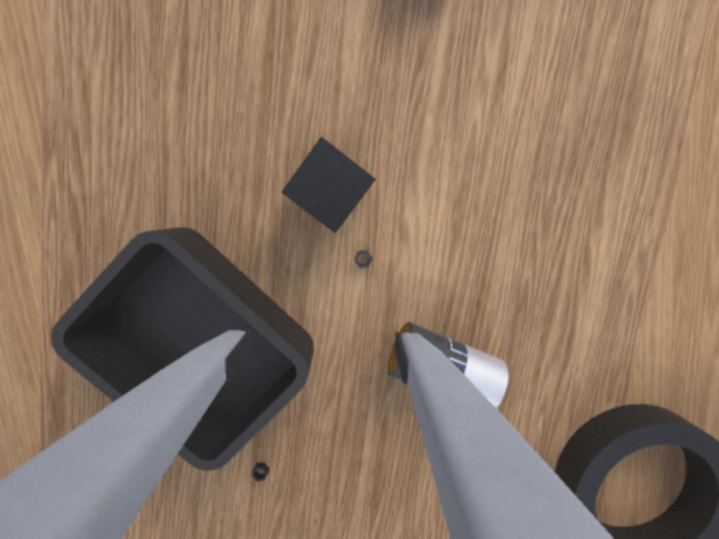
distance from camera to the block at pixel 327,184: 20 cm.
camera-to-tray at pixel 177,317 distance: 24 cm.
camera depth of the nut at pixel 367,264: 24 cm.
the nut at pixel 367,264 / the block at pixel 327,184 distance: 6 cm.
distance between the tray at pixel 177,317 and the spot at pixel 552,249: 23 cm.
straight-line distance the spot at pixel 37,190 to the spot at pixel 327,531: 28 cm.
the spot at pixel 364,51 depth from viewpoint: 22 cm.
